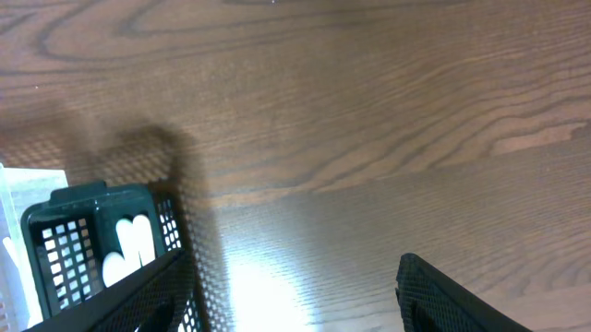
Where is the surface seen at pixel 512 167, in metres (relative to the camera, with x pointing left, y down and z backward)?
(-0.270, 0.003, -0.366)

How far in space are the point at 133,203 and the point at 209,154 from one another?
0.111 metres

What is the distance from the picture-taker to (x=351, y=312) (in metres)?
0.372

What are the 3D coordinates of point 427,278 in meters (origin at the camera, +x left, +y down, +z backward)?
(-0.036, 0.031, -0.080)

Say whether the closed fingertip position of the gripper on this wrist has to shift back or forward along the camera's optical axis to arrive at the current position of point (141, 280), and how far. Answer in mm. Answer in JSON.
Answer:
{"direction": "back", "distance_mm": 21}

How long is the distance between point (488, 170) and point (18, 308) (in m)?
0.609

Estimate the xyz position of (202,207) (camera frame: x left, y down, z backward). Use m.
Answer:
(0.112, 0.053, -0.372)

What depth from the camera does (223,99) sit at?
0.369 metres

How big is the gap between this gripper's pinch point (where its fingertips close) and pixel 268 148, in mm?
282

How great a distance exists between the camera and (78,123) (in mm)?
372

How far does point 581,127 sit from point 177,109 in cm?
49.7

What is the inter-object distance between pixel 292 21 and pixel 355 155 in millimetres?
182

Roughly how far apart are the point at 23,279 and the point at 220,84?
346 millimetres

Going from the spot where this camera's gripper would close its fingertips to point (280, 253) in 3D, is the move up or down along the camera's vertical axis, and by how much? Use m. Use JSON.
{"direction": "down", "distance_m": 0.075}

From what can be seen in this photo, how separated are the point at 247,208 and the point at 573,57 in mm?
441

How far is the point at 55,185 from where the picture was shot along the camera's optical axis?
0.352 meters

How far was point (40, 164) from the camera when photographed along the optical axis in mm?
373

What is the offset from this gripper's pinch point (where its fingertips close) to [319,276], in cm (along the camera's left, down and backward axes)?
(-3.4, 10.4, -27.7)

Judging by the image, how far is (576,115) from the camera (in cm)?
36.4

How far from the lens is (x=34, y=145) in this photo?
37.3 centimetres

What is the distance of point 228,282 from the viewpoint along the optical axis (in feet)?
1.224

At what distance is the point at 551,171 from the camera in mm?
366
